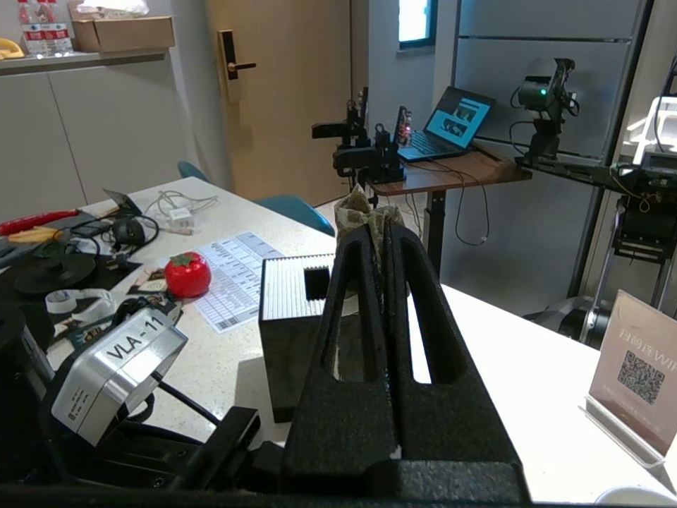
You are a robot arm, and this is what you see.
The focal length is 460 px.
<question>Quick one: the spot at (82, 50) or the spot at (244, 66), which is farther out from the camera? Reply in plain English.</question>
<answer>The spot at (244, 66), I'd say.</answer>
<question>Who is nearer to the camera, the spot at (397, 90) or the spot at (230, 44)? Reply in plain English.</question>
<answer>The spot at (230, 44) is closer to the camera.</answer>
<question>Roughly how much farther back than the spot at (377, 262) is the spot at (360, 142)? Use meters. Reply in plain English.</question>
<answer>Depth difference is 1.61 m.</answer>
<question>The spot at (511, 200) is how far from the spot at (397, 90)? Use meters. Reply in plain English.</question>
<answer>~2.11 m</answer>
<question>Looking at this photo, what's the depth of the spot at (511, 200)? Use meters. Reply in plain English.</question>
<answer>1.68 m.</answer>
